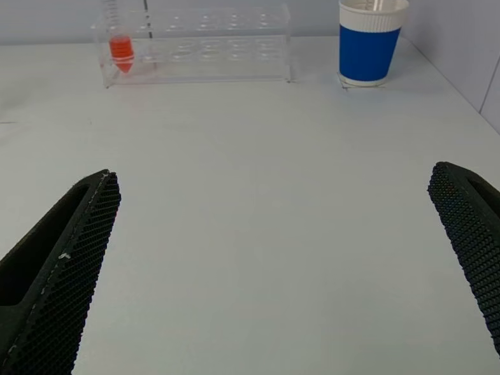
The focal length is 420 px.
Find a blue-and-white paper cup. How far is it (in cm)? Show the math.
Position in the image: (368, 27)
Edge pixels: (373, 85), (374, 11)
Span in pixels = √((374 − 373)² + (85 − 11)²) = 74 px
True span ≈ 8.6 cm
Depth = focal length × true span / span in pixels = 420 × 8.6 / 74 = 48.8 cm
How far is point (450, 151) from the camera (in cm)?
38.8
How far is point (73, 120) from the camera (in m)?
0.455
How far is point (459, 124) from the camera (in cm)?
42.8
